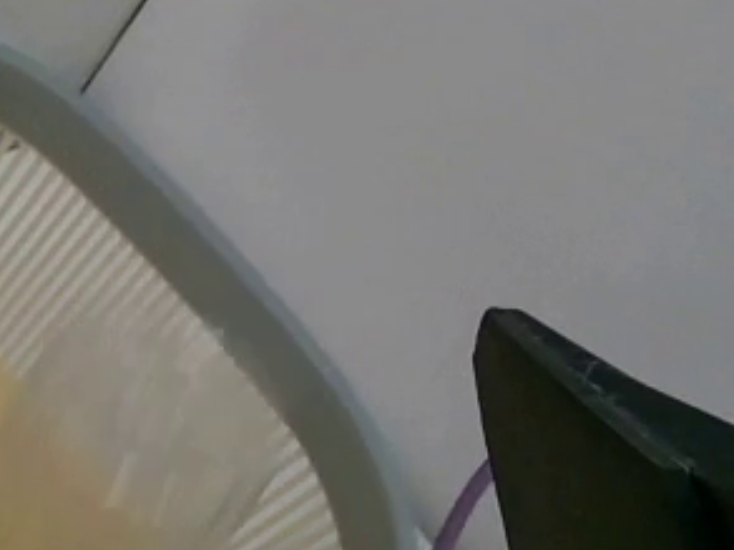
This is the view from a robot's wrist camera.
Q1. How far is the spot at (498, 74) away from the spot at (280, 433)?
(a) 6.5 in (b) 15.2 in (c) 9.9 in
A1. (b)

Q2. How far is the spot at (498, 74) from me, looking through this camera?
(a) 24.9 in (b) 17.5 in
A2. (a)

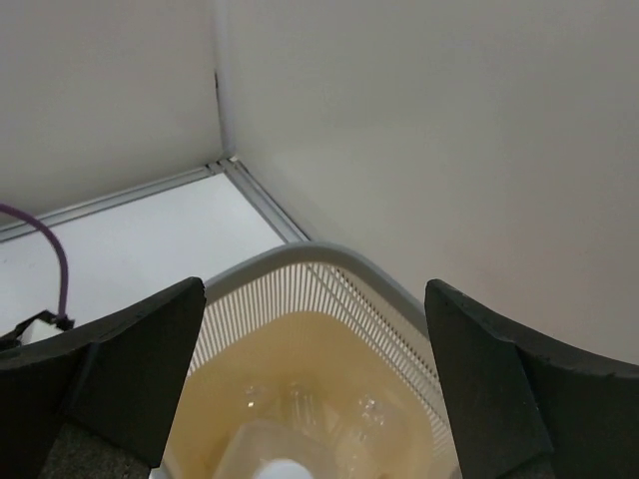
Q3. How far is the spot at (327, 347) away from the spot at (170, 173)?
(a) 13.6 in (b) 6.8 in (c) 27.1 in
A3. (c)

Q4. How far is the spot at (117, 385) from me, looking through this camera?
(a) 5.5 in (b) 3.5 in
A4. (b)

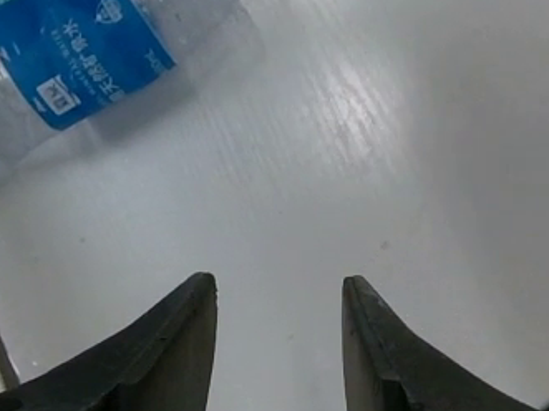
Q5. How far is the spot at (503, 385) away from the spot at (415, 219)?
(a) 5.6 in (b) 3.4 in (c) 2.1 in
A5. (b)

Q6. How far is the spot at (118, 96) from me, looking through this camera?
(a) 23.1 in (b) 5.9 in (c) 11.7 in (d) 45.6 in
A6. (c)

